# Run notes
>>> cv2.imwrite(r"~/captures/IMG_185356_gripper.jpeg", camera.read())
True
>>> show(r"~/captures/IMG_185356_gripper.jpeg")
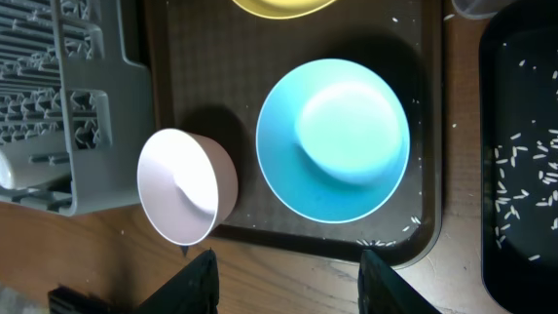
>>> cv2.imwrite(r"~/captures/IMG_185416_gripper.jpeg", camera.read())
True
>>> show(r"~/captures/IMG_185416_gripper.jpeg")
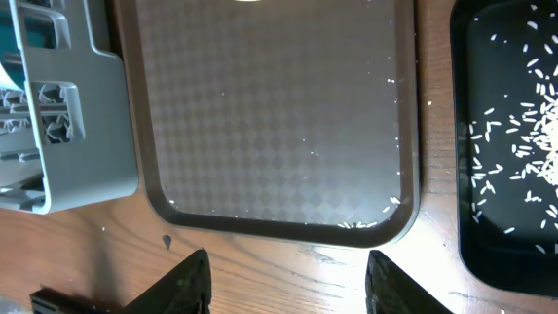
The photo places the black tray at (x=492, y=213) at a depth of 21.6 centimetres.
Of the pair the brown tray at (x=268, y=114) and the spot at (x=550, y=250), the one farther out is the brown tray at (x=268, y=114).
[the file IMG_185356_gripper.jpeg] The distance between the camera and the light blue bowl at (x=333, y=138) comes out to 26.9 centimetres.
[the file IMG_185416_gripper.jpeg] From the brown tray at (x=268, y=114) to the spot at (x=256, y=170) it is 5.5 centimetres.
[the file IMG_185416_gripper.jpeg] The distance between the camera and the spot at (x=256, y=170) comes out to 30.7 centimetres.
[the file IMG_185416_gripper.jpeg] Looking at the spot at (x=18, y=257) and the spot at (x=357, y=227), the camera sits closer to the spot at (x=357, y=227).
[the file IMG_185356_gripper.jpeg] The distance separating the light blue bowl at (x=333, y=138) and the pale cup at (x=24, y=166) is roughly 39.8 centimetres.
